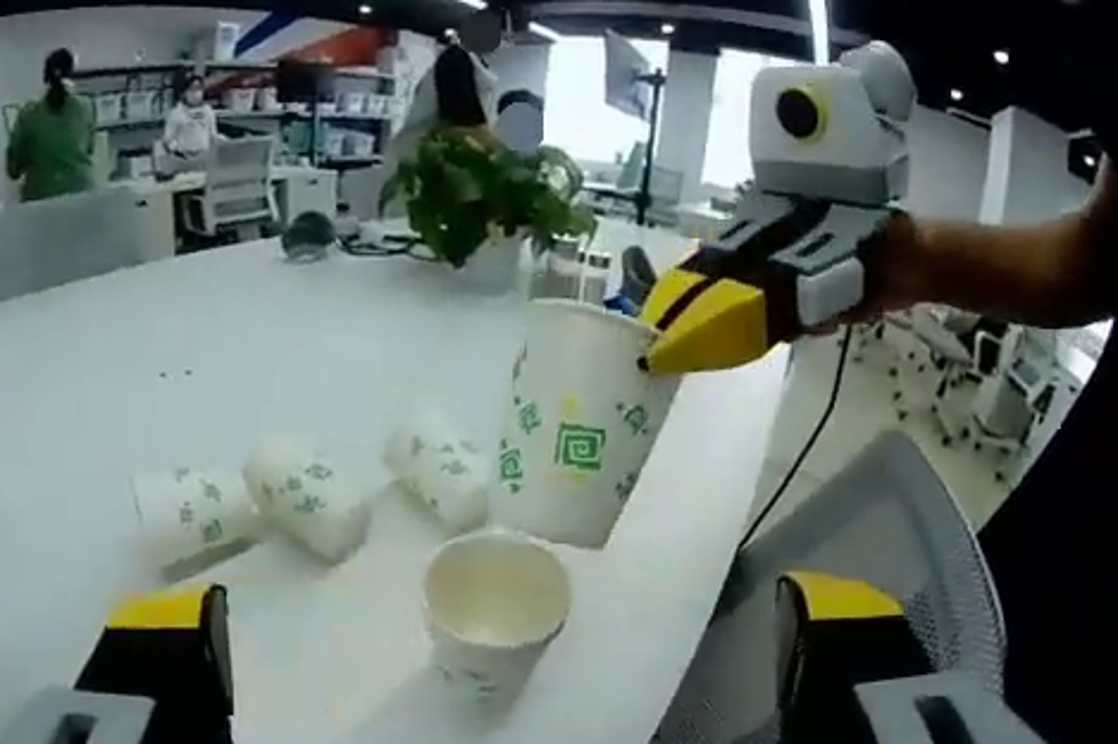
Query: I need the actual distance from the potted plant at [485, 199] to the tilted cup at [575, 425], not the on-screen one. Give it in m.
Result: 0.686
Query: Compute the depth of the tilted cup at [575, 425] in camera coordinates. Give it in m.
Result: 0.172
Query: How much length does the tilted cup at [575, 425] have, in m?
Result: 0.084
Query: In this image, is the tilted cup at [575, 425] narrower than 0.03 meters?
Result: No.
Query: I'd like the distance from the camera to the potted plant at [485, 199]. Give it in m.
Result: 0.798
